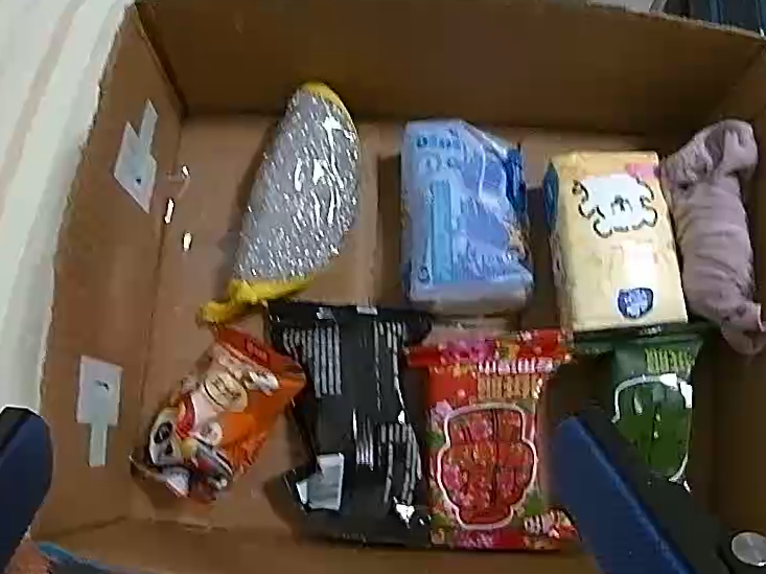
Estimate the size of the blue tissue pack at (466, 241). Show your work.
Real span ≈ 10.1 cm
Endpoints: (463, 122), (468, 314)
Span in pixels = √((468 - 463)² + (314 - 122)²) = 192 px
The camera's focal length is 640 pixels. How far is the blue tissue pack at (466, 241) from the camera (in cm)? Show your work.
Depth = focal length · real span / span in pixels = 640 · 10.1 / 192 = 33.7 cm
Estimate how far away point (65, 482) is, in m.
0.244
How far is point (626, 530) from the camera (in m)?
0.082
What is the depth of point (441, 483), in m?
0.284
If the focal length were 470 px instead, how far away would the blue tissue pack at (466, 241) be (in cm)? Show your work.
Depth = focal length · real span / span in pixels = 470 · 10.1 / 192 = 24.7 cm
